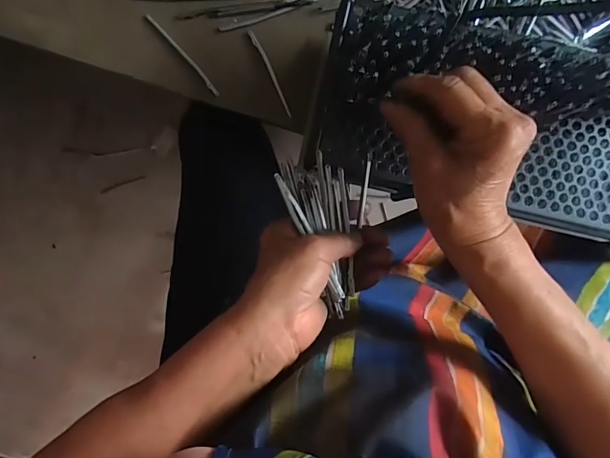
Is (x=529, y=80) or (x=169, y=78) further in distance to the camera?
(x=169, y=78)

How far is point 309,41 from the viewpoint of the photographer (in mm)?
445

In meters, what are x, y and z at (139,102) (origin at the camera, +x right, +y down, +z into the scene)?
(-0.345, -0.263, 0.886)

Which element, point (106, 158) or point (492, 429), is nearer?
point (492, 429)

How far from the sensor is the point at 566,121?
368 mm

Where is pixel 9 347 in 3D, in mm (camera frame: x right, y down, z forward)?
(-654, 263, 937)

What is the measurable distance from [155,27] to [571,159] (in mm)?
415

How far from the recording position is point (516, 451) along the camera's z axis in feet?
0.847

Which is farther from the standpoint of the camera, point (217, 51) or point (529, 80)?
point (217, 51)

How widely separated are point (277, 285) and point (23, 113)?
2.671ft

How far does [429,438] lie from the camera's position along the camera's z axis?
0.815 ft

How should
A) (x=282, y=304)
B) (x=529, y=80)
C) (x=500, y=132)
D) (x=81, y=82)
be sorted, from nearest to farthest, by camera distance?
(x=500, y=132), (x=282, y=304), (x=529, y=80), (x=81, y=82)

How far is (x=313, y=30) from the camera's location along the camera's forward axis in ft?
1.458

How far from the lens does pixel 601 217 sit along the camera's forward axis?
376 mm

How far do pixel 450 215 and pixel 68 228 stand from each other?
3.000 feet

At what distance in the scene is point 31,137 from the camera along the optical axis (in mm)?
869

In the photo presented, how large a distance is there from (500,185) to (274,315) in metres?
0.165

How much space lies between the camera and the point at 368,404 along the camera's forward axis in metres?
0.255

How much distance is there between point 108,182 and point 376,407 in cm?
87.3

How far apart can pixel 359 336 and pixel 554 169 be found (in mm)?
226

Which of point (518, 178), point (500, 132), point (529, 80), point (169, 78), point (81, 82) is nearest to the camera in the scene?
point (500, 132)

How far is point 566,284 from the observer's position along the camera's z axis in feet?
1.537

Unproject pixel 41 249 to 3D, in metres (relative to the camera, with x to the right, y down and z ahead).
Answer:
(-0.584, 0.045, 0.937)
